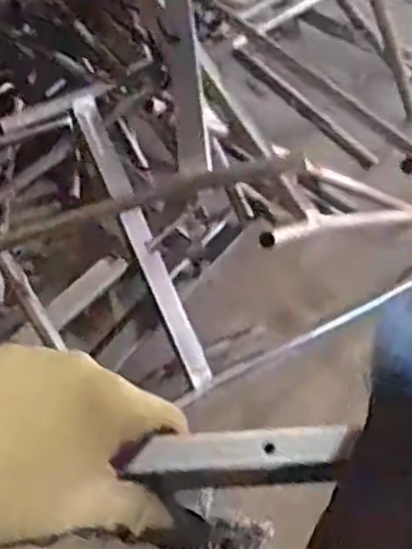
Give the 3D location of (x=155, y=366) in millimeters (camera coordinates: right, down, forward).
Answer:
(-68, 121, 928)

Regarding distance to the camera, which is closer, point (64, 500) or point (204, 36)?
point (64, 500)

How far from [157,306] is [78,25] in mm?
465

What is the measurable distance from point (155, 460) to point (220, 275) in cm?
87.1

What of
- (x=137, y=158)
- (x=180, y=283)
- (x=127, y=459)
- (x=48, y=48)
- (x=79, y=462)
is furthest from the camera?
(x=48, y=48)

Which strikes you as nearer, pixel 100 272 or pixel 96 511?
pixel 96 511

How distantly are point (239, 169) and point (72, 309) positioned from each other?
306 millimetres

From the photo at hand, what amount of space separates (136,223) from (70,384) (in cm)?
62.4

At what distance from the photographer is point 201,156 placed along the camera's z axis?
69.1 centimetres

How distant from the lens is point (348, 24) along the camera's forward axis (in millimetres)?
1276

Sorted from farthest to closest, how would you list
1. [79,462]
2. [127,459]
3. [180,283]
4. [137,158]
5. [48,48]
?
1. [48,48]
2. [180,283]
3. [137,158]
4. [127,459]
5. [79,462]

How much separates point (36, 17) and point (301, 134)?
54.8 cm

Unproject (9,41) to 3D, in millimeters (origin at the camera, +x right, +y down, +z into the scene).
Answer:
(-294, -349, 1021)

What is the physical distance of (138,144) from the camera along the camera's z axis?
850mm

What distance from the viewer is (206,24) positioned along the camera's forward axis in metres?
0.913

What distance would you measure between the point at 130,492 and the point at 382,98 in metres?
1.168

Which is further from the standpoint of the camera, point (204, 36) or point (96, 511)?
point (204, 36)

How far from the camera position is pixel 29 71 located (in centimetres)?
106.6

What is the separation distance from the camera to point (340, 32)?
1.308 meters

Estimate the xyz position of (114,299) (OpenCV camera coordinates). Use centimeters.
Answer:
(-13.3, 3.7, 101.3)

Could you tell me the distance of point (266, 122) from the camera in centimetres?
133.2

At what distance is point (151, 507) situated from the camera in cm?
26.9

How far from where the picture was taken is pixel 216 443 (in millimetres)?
276
